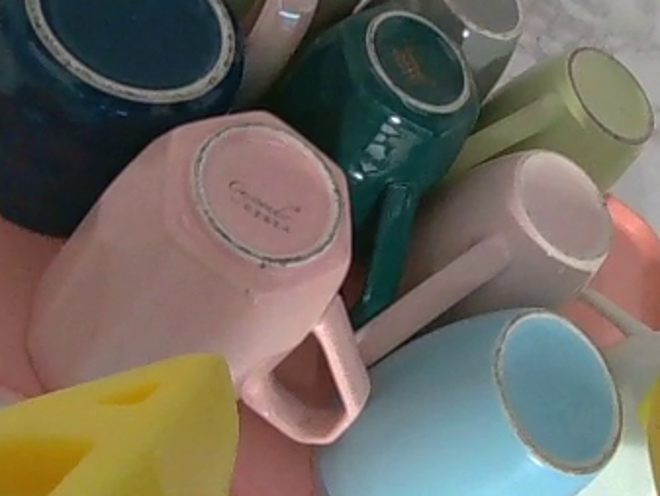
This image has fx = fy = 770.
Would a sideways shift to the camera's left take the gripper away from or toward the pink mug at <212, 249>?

toward

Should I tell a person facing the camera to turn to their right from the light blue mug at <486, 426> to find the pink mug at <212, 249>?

yes

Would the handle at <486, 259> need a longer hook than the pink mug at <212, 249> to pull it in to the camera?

yes

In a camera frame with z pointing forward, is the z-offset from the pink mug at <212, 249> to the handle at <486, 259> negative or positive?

positive

